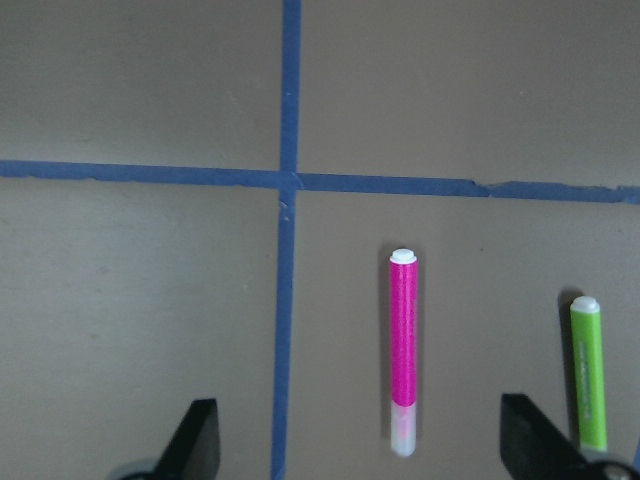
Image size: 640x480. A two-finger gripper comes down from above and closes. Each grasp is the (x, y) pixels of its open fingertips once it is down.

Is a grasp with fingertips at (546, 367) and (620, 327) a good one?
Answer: Yes

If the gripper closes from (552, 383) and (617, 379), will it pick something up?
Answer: Yes

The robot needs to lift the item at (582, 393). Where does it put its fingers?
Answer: [[555, 383], [615, 374]]

